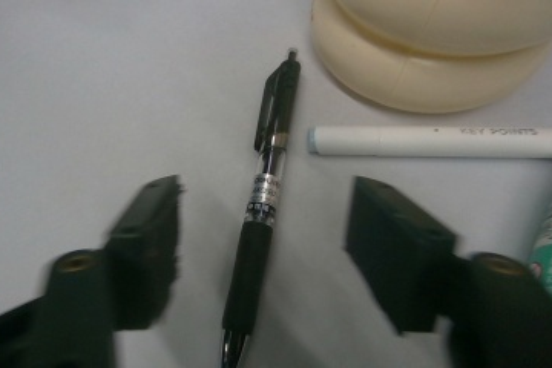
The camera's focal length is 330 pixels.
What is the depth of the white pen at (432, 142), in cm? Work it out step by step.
True size ≈ 1.2 cm
Edges: (432, 126), (432, 155)
Size in pixels = 155 − 126 = 29 px
Distance = focal length × true size / size in pixels = 330 × 1.2 / 29 = 13.7 cm
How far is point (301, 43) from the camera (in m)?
0.180
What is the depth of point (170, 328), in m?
0.121
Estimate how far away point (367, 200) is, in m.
0.087
